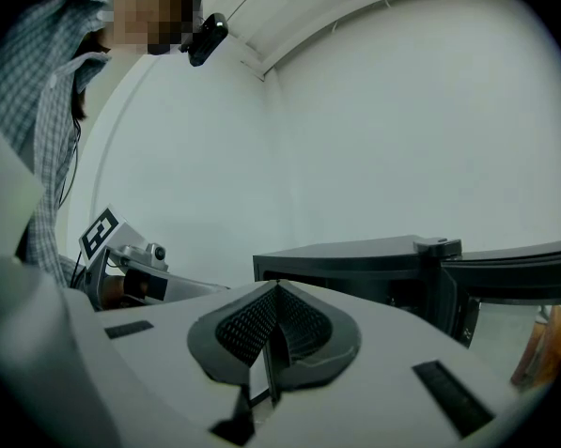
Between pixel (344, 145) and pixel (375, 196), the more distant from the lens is pixel (344, 145).
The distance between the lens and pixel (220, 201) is 64.4 cm.
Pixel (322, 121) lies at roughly 70.3 cm from the camera.
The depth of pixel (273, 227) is 87.7 cm.
